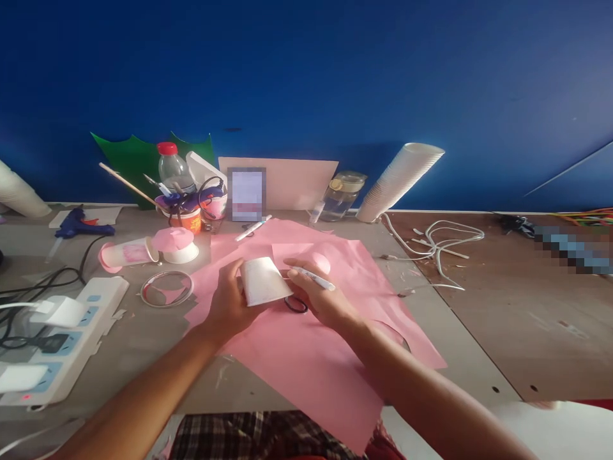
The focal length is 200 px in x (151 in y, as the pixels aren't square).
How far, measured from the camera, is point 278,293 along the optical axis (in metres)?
0.260

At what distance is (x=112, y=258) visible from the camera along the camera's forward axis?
0.292 metres

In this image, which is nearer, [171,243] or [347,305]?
[347,305]

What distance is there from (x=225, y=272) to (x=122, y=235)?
1.047ft

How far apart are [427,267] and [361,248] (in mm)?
142

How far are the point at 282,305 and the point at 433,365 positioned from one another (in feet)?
0.774

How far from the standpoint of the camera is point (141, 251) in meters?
0.305

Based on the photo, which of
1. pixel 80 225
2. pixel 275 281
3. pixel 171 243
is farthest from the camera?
pixel 80 225

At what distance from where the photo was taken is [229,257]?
39.8 cm

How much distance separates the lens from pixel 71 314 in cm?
20.7

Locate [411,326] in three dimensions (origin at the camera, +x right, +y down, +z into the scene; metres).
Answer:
(0.165, 0.209, 0.380)

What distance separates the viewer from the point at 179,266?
0.357m

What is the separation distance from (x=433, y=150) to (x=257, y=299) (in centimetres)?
46.8

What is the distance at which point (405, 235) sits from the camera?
1.939 ft

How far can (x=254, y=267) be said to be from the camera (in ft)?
0.903

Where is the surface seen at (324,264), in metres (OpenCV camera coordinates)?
(0.032, 0.094, 0.433)

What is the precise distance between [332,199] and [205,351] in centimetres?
45.1

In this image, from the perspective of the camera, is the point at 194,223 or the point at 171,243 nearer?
the point at 171,243

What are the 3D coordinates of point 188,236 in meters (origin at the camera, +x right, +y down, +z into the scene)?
(-0.214, 0.016, 0.335)

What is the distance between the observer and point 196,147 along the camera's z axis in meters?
0.359

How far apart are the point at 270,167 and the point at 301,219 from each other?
0.624 ft

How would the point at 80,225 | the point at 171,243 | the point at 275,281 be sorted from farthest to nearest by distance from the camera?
the point at 80,225
the point at 171,243
the point at 275,281

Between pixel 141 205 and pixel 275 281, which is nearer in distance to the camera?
pixel 275 281
